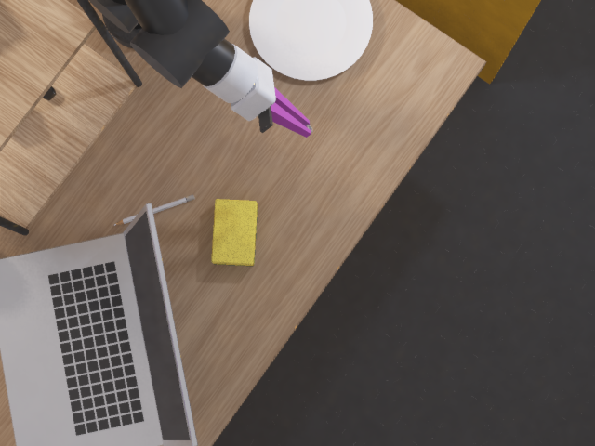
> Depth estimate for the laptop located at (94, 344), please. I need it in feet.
5.3 feet.
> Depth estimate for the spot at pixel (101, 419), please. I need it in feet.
5.3 feet.
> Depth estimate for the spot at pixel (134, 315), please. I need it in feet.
5.3 feet.
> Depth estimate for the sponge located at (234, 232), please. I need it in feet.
5.3 feet.
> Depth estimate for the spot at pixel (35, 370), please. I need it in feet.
5.3 feet.
